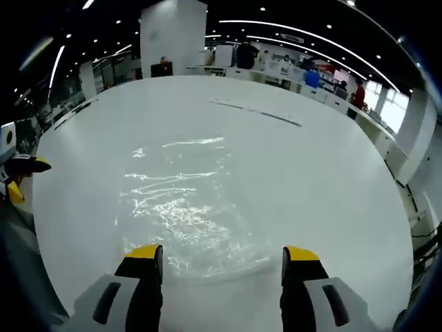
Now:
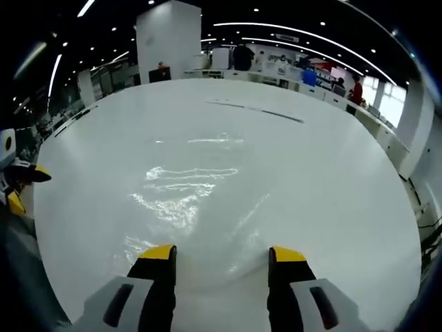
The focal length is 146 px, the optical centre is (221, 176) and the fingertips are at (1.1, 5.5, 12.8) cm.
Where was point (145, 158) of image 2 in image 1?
[144, 155]
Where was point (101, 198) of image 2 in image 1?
[101, 194]
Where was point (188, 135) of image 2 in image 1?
[188, 134]
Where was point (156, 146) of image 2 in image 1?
[155, 144]
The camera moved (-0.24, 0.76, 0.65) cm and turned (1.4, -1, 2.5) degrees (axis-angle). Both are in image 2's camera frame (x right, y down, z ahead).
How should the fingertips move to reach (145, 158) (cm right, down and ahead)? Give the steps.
Same point in image 1: (144, 155)
Lens distortion: too large to triangulate
Depth by eye ≈ 21.5 cm
Right of the camera ≈ -12.6 cm
Down from the camera ≈ -3.1 cm
From the fingertips = (right, down, depth) − fingertips = (-12.6, -3.1, 21.5) − (1.1, 5.5, 12.8) = (-13.7, -8.6, 8.7) cm
Would the fingertips close on that exact spot? no
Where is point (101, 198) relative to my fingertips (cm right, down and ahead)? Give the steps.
Same point in image 1: (101, 194)
Lens distortion: too large to triangulate
Depth by eye ≈ 15.4 cm
Right of the camera ≈ -17.1 cm
Down from the camera ≈ 3.1 cm
From the fingertips = (right, down, depth) − fingertips = (-17.1, 3.1, 15.4) − (1.1, 5.5, 12.8) = (-18.2, -2.4, 2.6) cm
Would the fingertips close on that exact spot? no
